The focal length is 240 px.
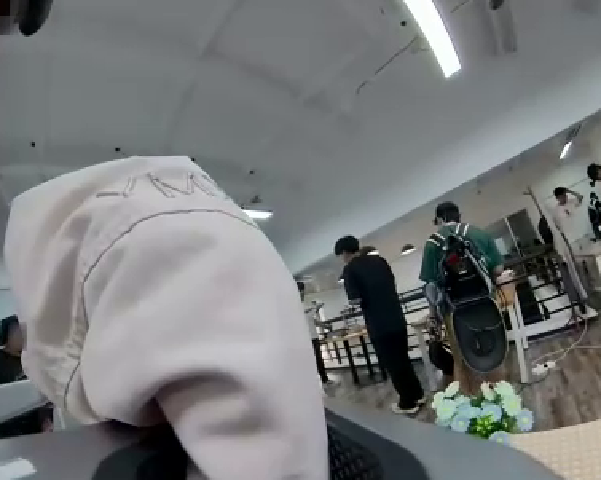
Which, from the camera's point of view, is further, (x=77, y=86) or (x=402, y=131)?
(x=402, y=131)

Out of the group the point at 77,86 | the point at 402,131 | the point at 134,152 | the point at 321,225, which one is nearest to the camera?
the point at 77,86

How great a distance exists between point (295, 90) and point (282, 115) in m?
0.41

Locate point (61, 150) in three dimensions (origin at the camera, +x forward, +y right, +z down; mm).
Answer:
(2028, -2809, -1198)

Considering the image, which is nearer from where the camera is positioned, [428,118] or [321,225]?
[428,118]

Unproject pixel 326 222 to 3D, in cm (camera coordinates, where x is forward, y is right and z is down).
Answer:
(456.4, 48.1, -33.2)

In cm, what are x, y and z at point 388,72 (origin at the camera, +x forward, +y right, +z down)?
(288.0, 119.3, -221.6)

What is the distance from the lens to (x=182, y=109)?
2483mm

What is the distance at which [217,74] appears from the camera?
2.29m

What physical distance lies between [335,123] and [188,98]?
214.6 centimetres

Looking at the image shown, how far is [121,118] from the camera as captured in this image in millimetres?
2185

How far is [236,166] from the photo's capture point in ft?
12.32

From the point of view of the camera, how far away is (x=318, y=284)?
233.54 inches

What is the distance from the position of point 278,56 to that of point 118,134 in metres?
2.05

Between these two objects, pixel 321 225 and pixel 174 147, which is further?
pixel 321 225

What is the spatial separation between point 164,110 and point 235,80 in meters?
0.87

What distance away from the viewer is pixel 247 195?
176.24 inches

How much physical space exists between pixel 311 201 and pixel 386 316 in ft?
10.44

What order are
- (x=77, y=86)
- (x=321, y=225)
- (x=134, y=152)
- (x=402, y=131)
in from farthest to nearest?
(x=321, y=225) → (x=402, y=131) → (x=134, y=152) → (x=77, y=86)

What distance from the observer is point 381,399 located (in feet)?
7.08

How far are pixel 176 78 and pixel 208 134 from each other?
0.90 m

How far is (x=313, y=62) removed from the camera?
8.387 ft

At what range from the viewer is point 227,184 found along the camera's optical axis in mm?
4053
